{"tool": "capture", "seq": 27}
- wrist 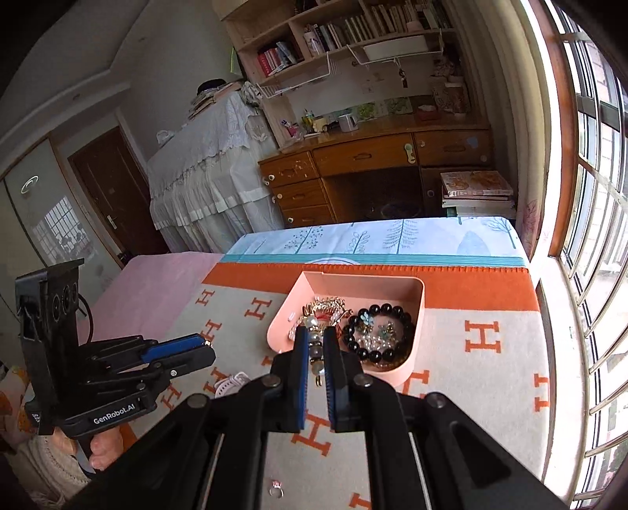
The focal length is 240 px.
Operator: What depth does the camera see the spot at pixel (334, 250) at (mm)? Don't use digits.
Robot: four hundred fifty-seven millimetres
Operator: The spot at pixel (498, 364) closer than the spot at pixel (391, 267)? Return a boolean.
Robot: true
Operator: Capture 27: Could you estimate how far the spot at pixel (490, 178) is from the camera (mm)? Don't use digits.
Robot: six hundred thirty-two millimetres
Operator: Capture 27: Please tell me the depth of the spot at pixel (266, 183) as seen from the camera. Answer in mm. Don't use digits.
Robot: one thousand three hundred three millimetres
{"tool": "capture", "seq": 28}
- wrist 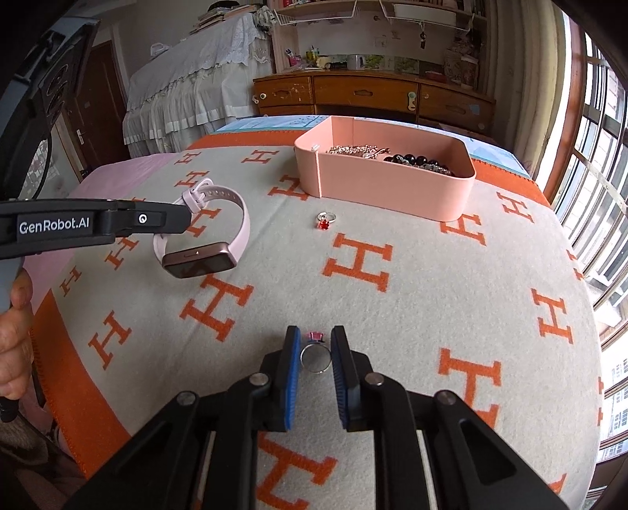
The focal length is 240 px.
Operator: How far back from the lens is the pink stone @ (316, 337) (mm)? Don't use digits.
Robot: one hundred thirty-three millimetres
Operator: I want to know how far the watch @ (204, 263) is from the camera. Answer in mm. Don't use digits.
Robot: one hundred twenty-five millimetres
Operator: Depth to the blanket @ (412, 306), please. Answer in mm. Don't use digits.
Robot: one hundred forty-three millimetres
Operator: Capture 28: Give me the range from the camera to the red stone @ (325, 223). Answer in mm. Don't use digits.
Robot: one hundred ninety-six millimetres
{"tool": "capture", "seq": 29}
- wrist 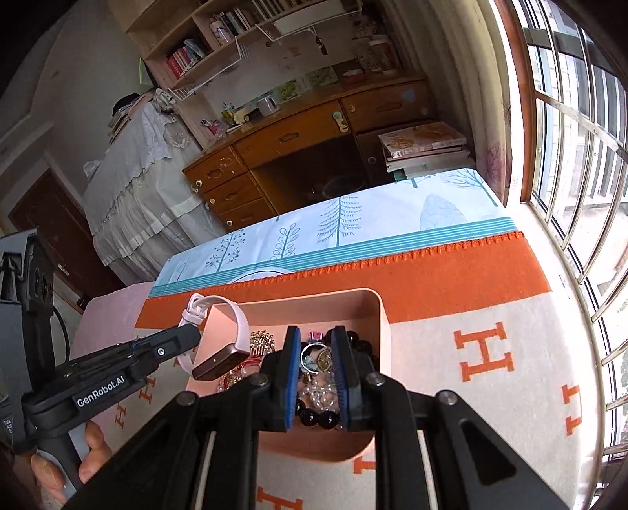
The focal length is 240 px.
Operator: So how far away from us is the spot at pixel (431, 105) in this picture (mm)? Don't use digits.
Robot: six hundred fifty-one millimetres
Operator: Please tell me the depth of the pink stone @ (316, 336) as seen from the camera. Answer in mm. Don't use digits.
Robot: two hundred twenty millimetres
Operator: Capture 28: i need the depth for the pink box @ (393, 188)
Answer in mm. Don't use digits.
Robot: one hundred ninety millimetres
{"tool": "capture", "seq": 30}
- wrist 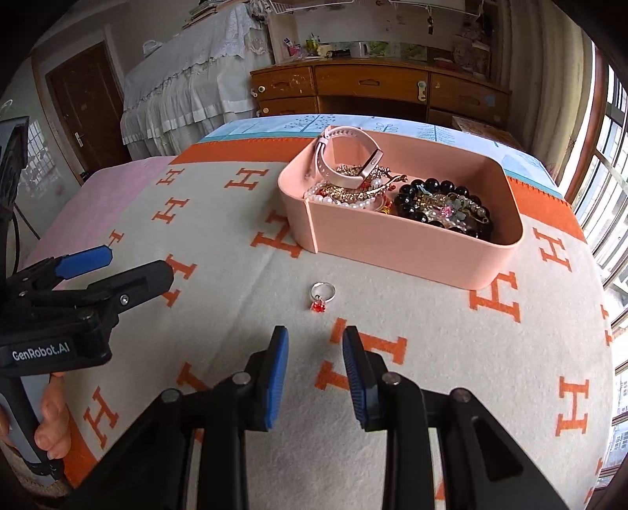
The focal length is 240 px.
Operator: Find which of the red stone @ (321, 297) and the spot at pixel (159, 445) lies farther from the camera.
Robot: the red stone @ (321, 297)
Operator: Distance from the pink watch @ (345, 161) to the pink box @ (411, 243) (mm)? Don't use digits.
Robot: one hundred fifty-three millimetres
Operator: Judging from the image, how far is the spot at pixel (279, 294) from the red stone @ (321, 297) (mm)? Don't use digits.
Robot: twenty-nine millimetres
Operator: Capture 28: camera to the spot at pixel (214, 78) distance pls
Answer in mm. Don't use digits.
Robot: nine hundred forty-eight millimetres
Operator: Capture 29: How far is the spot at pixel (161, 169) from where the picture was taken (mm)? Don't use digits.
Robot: one thousand twenty-five millimetres
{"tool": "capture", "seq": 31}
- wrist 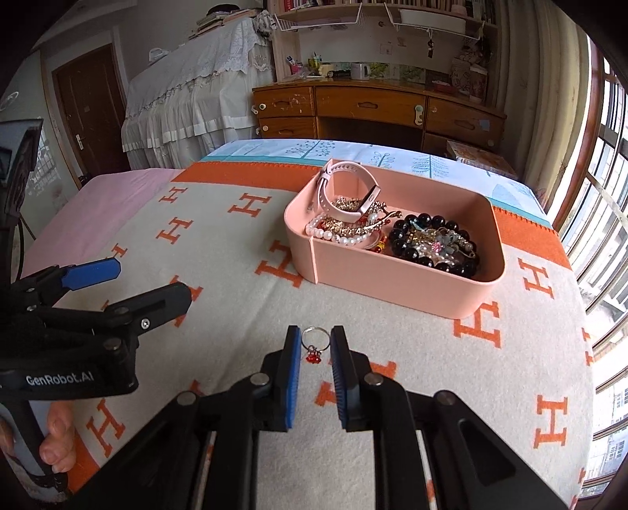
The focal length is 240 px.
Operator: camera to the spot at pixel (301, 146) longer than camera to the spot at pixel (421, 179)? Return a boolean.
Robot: true
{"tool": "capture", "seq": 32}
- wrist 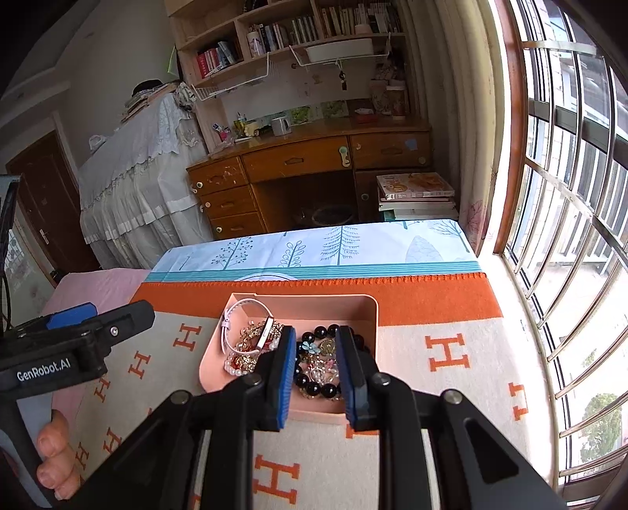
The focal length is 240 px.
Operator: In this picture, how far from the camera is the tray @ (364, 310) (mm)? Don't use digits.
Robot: two hundred fifty-eight millimetres
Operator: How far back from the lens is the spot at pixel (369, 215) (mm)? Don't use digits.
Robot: one thousand seventy-seven millimetres
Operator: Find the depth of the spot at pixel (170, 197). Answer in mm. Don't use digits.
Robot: one thousand one hundred eight millimetres
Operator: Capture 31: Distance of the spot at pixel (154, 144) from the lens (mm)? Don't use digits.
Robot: one thousand two hundred seventy-eight millimetres
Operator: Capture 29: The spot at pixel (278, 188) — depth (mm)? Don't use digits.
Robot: one thousand one hundred eighty-seven millimetres
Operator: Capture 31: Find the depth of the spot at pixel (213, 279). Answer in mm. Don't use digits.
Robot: two hundred nine millimetres
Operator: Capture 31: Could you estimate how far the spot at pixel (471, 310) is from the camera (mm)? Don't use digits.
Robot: one hundred fifty-two millimetres
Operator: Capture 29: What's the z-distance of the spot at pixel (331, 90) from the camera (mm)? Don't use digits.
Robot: eight hundred one millimetres
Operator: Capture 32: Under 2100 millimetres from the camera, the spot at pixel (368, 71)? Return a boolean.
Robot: true
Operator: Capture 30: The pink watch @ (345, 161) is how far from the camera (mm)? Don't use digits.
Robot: two hundred forty-four millimetres
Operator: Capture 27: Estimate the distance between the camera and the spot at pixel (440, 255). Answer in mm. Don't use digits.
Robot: three hundred forty-six millimetres
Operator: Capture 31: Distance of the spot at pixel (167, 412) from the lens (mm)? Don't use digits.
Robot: fifty-six millimetres
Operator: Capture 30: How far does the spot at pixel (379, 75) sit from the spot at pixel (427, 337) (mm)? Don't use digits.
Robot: one thousand twenty-four millimetres
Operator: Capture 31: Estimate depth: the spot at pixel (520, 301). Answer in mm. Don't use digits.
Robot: one hundred sixty millimetres
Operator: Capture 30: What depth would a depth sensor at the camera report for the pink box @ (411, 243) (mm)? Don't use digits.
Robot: one hundred thirty-four millimetres
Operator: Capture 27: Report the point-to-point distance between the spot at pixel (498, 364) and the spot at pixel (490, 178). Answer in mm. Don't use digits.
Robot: seven hundred forty millimetres
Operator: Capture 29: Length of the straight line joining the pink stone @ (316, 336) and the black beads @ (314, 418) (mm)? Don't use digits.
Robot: eighty millimetres
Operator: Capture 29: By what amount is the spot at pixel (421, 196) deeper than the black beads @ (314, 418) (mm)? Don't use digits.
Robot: one hundred twenty-eight millimetres
